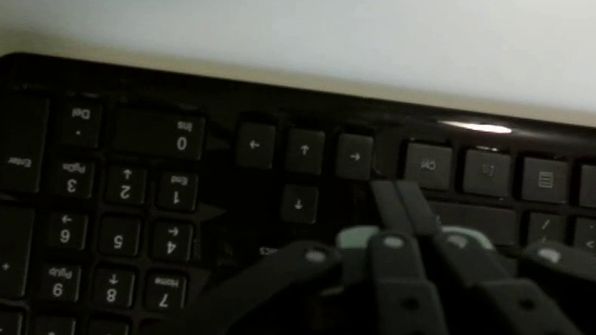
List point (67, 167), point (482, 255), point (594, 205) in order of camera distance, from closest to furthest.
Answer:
point (482, 255) < point (67, 167) < point (594, 205)

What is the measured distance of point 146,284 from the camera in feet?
0.67

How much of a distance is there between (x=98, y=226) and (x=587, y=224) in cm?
18.8

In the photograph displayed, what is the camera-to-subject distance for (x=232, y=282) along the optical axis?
0.11 meters

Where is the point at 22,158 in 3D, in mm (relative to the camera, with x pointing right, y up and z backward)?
(-100, 3, -200)

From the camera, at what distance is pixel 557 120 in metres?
0.24

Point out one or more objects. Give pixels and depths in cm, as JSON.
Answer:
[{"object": "arrow keys", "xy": [305, 151], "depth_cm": 20.9}]

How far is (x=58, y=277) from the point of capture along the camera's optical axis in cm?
20.1

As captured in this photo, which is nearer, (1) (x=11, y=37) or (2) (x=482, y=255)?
(2) (x=482, y=255)

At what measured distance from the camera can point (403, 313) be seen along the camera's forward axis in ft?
0.31

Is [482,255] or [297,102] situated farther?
[297,102]

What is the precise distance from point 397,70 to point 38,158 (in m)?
0.14

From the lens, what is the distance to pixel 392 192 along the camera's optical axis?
158 millimetres

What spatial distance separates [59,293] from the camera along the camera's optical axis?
201mm

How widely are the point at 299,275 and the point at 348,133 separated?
4.20 inches

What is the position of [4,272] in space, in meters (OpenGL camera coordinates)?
(-0.106, -0.038, -0.199)

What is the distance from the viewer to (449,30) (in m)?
0.23

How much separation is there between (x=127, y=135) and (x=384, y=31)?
0.11 metres
